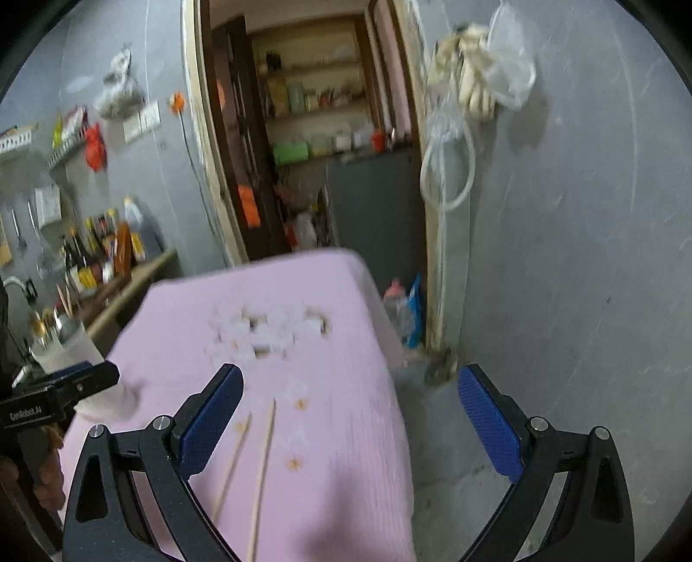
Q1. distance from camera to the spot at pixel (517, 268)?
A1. approximately 59.8 centimetres

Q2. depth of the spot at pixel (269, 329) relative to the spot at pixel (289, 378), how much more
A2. approximately 8.5 centimetres

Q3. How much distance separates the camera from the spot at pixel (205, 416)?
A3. approximately 7.4 centimetres

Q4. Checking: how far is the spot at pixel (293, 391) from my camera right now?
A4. approximately 25.7 centimetres

